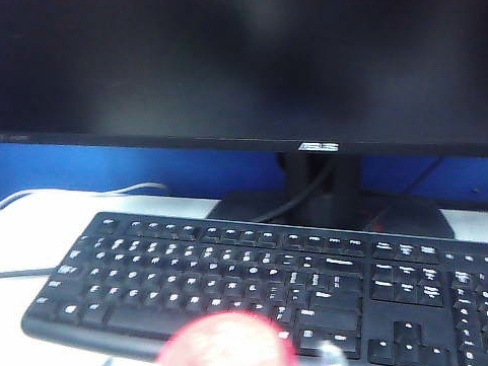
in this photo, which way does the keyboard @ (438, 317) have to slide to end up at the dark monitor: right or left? left
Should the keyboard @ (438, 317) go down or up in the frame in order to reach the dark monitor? up
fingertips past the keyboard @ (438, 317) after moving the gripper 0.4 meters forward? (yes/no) yes
